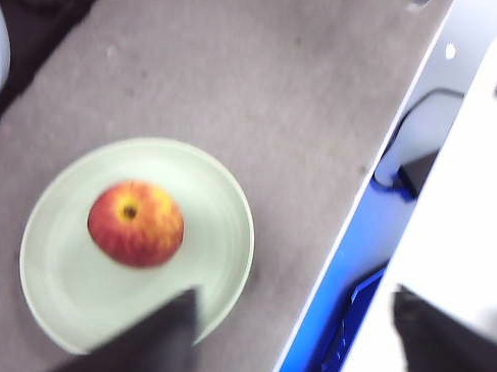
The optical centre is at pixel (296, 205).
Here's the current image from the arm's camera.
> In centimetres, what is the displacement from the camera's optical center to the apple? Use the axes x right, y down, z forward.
[-12.8, 1.4, 37.1]
